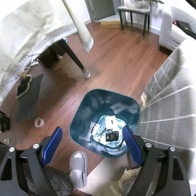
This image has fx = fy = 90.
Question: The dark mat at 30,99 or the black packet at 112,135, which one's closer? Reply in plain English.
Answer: Between the black packet at 112,135 and the dark mat at 30,99, the one that comes first in depth is the black packet.

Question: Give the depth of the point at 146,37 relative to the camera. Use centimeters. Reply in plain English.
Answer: The camera is separated from the point at 146,37 by 98.0 centimeters.

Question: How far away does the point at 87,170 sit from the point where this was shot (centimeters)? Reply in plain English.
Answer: The point at 87,170 lies at roughly 45.0 centimeters from the camera.

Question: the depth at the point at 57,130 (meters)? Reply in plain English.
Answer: The depth of the point at 57,130 is 0.099 meters.

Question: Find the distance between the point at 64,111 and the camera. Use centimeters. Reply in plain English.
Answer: The estimated depth of the point at 64,111 from the camera is 67.3 centimeters.

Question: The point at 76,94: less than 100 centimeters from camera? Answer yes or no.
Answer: yes

